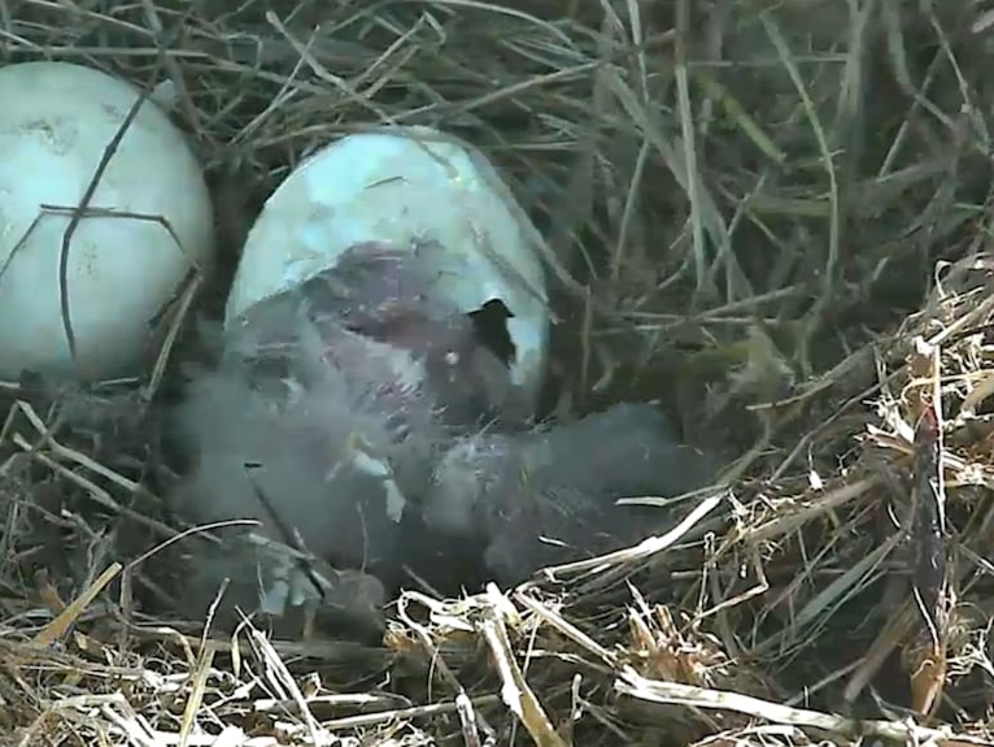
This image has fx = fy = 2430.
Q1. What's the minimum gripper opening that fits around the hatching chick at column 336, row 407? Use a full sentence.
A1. The real-world width of the hatching chick at column 336, row 407 is close to 0.057 metres.

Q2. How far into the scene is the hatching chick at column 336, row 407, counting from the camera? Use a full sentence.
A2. From where the picture was taken, the hatching chick at column 336, row 407 is about 0.416 metres away.

